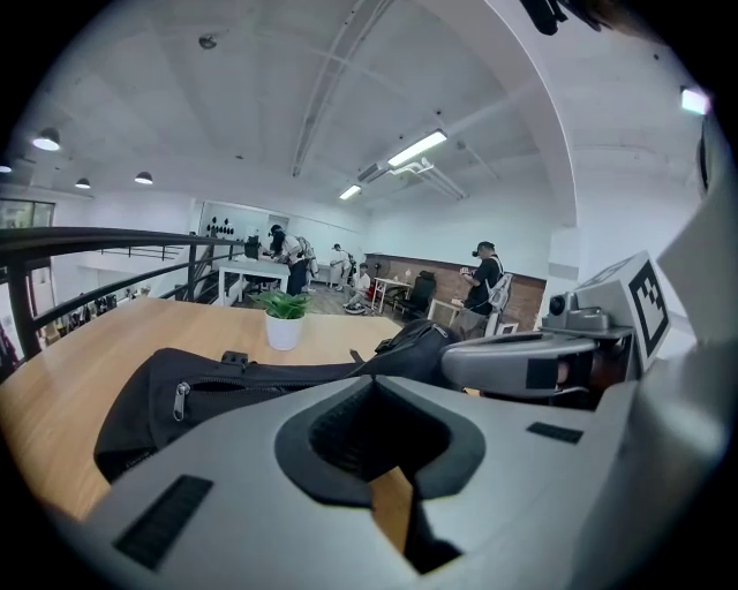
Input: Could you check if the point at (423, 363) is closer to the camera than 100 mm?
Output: no
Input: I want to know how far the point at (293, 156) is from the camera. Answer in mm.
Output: about 3704 mm
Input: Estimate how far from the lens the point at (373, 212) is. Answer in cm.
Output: about 569.1 cm
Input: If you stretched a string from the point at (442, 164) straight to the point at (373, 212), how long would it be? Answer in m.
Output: about 3.275 m
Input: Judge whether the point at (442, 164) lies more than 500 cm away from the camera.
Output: no
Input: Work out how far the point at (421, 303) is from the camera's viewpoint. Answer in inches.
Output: about 134.6 in
